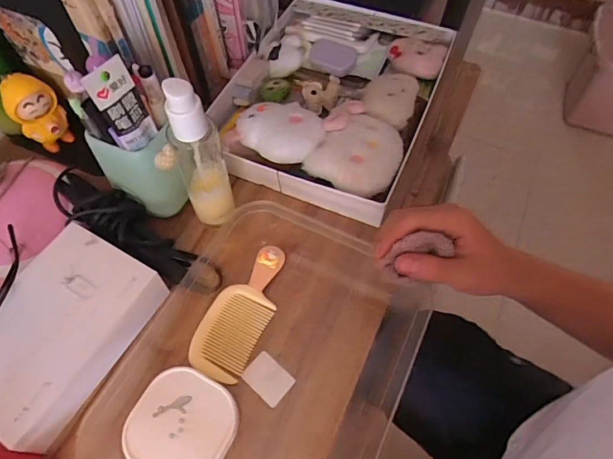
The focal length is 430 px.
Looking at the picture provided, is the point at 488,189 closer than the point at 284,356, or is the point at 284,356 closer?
the point at 284,356

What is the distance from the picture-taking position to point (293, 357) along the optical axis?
1.281 feet

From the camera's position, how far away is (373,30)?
1.857 feet

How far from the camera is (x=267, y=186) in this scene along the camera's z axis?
1.579ft

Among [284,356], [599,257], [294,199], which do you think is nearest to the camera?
[284,356]

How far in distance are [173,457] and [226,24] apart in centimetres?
46.3

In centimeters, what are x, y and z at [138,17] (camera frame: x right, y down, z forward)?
(-15.1, -19.0, 37.1)

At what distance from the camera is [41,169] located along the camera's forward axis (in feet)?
1.500

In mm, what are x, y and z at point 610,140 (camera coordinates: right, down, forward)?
(1083, -319, 1554)

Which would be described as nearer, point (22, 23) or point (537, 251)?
point (22, 23)

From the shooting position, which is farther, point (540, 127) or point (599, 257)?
point (599, 257)

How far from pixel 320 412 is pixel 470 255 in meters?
0.183

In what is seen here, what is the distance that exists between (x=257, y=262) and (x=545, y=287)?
26.2 cm

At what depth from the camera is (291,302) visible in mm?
413

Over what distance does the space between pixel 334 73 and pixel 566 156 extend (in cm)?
140.4

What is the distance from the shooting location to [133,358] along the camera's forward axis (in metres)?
0.379

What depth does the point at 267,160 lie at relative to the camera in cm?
44.8

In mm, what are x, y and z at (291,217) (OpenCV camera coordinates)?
(-15, -12, 411)

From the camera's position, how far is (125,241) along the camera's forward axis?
40.1 cm

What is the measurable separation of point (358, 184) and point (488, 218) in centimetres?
149.0

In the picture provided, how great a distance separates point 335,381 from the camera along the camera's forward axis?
1.255ft

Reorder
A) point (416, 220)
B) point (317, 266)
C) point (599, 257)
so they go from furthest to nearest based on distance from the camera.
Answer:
point (599, 257) > point (317, 266) > point (416, 220)

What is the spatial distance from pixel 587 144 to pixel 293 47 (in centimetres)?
145.3
